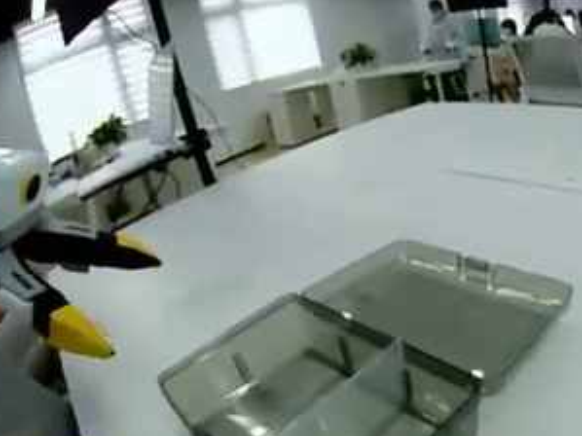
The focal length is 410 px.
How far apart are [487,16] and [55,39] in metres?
4.584

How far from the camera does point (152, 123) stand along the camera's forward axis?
1.117m

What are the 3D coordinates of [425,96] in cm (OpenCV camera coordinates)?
(139.6, -135.3, 415.7)

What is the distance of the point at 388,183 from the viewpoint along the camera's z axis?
603 millimetres

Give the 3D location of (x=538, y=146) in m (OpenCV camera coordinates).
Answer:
(0.419, -0.139, 0.616)

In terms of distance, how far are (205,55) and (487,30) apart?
3.242 meters

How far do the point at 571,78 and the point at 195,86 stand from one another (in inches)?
163.63

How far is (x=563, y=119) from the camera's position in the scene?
2.542ft

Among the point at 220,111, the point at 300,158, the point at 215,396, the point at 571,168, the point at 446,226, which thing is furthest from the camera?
the point at 220,111

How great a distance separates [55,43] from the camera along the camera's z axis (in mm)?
3982

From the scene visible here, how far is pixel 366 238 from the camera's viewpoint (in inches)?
17.73

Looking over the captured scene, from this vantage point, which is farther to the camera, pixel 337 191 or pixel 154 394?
pixel 337 191

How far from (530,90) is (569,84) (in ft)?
0.828

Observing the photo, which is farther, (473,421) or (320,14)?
(320,14)

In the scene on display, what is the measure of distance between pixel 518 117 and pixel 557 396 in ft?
2.816

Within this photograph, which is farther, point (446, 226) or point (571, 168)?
point (571, 168)

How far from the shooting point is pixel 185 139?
108.3 centimetres

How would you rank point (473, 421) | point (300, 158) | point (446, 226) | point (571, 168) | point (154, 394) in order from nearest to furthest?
point (473, 421)
point (154, 394)
point (446, 226)
point (571, 168)
point (300, 158)

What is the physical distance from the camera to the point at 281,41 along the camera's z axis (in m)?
5.206

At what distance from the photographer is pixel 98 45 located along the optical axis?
421.8 cm

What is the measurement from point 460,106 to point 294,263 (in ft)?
3.126

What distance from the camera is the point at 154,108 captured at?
1055 mm

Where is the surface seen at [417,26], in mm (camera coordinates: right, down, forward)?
(1870, -3116, 5836)
